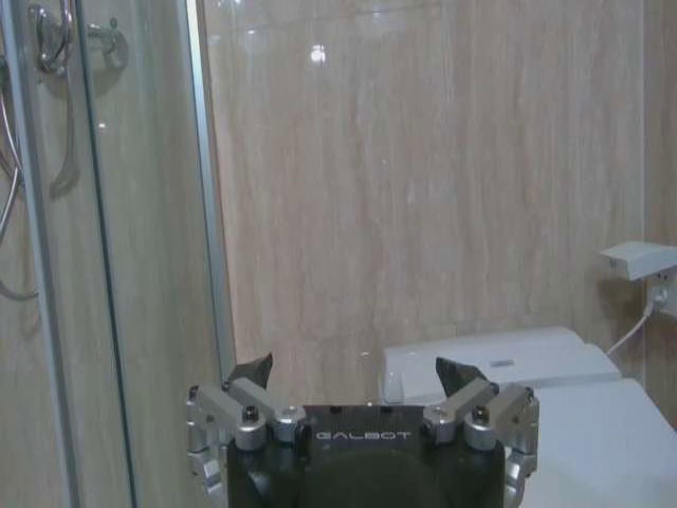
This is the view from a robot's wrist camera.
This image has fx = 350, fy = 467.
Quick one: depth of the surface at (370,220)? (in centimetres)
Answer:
87 centimetres
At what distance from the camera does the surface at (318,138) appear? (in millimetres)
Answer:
863 millimetres
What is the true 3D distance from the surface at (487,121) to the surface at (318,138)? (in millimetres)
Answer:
421 millimetres
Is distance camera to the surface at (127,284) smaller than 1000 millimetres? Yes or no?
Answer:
yes
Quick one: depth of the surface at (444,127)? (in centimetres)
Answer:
85 centimetres
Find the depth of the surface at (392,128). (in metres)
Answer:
0.86 metres
